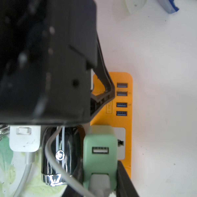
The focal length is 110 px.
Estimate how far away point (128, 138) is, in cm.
12.9
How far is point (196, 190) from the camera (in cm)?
15.3
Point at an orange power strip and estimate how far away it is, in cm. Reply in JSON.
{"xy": [120, 122], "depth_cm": 13.0}
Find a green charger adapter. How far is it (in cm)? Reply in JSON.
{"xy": [100, 141], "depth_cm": 8.2}
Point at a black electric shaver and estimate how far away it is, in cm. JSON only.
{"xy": [60, 153], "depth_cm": 13.5}
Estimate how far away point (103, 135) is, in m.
0.083
